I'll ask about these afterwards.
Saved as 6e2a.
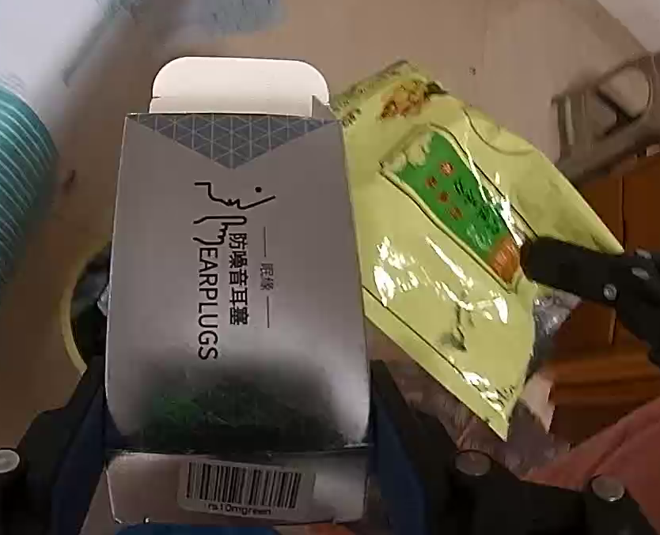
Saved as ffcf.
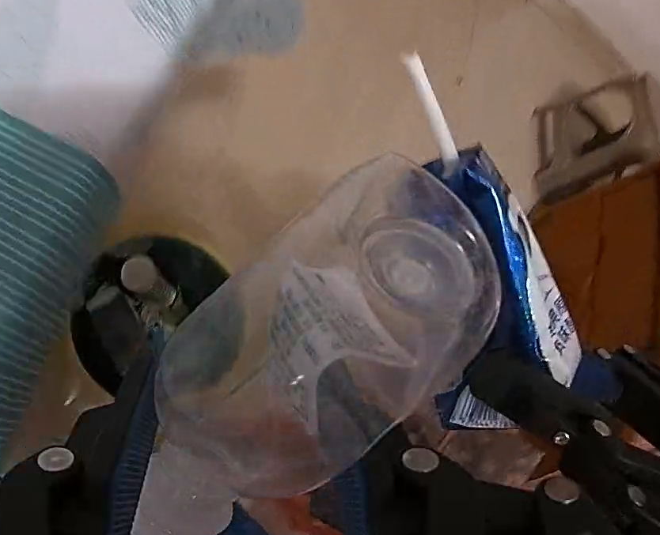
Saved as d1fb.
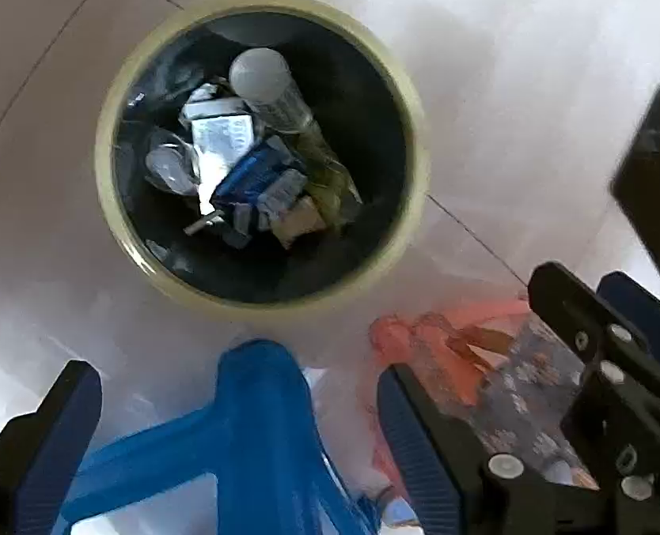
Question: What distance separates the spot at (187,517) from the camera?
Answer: approximately 74cm

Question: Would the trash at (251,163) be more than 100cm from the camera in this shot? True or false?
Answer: false

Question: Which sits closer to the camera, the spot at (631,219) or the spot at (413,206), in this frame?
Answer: the spot at (413,206)

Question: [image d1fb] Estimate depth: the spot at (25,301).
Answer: approximately 62cm

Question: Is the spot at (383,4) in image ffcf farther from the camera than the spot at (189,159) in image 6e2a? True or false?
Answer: true

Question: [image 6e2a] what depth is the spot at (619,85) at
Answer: approximately 156cm

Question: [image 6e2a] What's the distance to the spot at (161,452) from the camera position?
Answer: approximately 9cm

